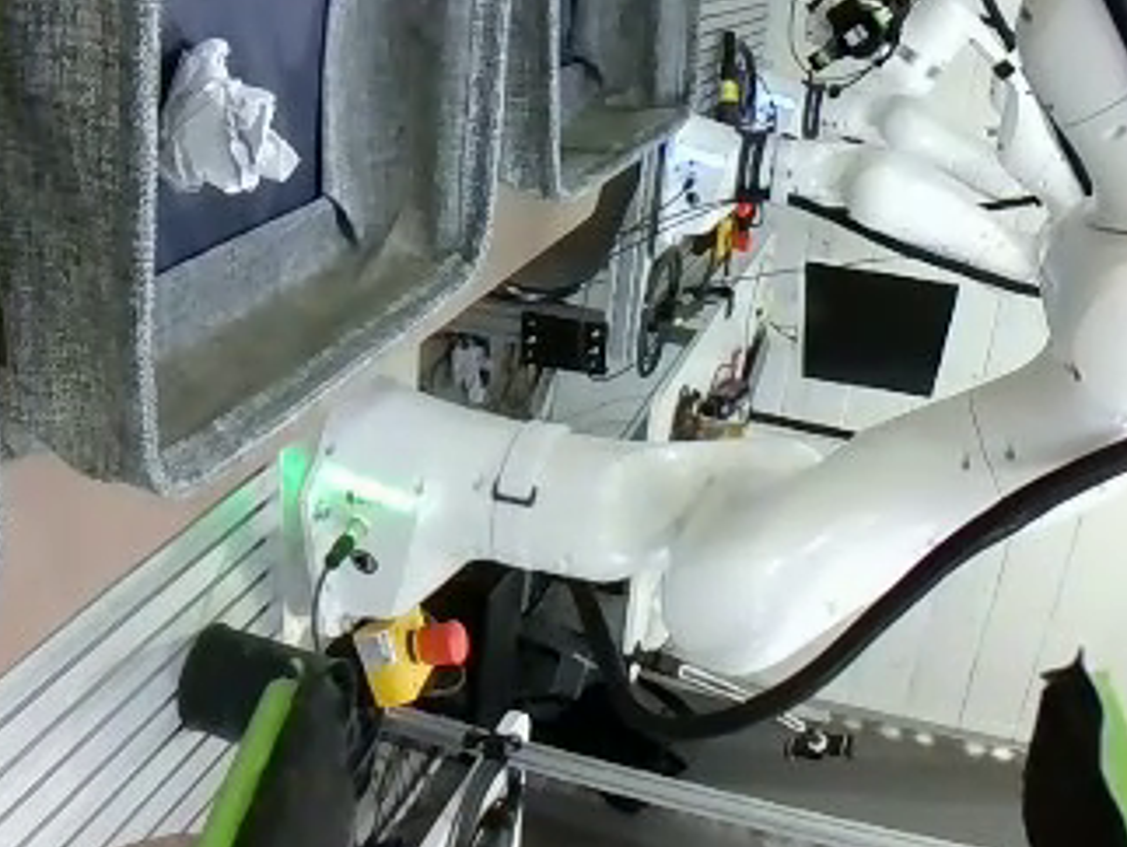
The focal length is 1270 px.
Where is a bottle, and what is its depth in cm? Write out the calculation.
Location: (400, 649)
Edges: (364, 674), (464, 633)
Span in the image = √((464 − 364)² + (674 − 633)²) = 108 px
Real span ≈ 9.4 cm
Depth = focal length × real span / span in the image = 1270 × 9.4 / 108 = 110.5 cm
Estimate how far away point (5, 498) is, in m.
0.406
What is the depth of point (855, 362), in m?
3.084
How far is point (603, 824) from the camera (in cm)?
393.0
